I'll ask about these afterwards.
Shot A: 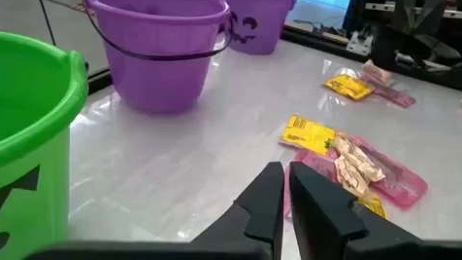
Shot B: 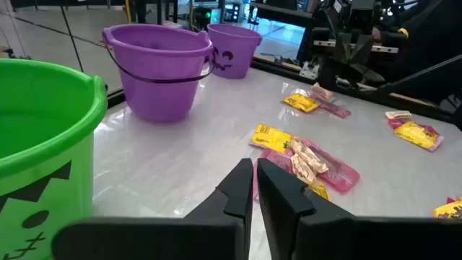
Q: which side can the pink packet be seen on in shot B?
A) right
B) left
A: A
